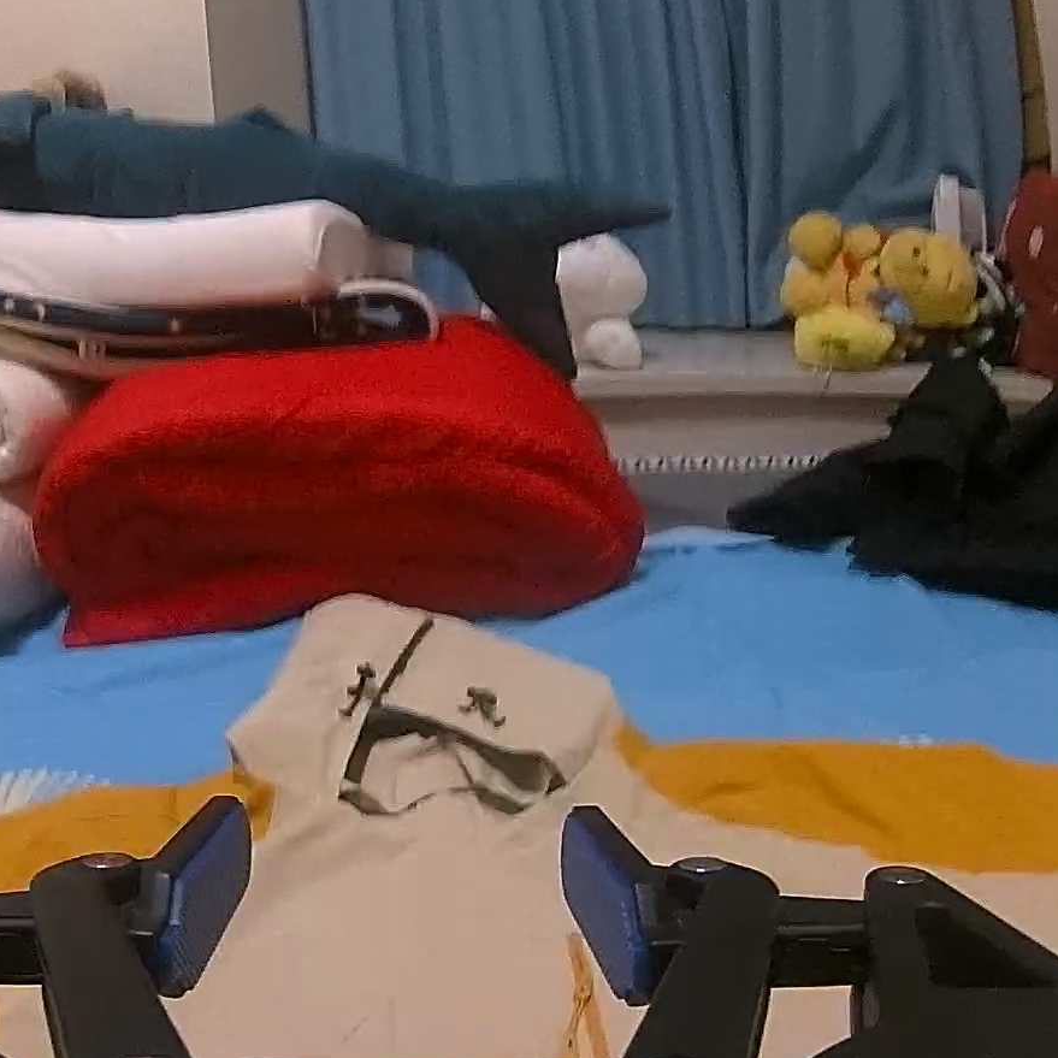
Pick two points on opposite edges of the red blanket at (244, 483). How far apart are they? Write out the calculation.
True size ~ 52.9 cm
Endpoints: (37, 497), (609, 459)
Size in the image = sqrt((609 - 37)**2 + (497 - 459)**2) = 573 px
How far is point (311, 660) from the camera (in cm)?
64.6
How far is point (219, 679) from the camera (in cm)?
75.4
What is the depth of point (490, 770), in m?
0.55
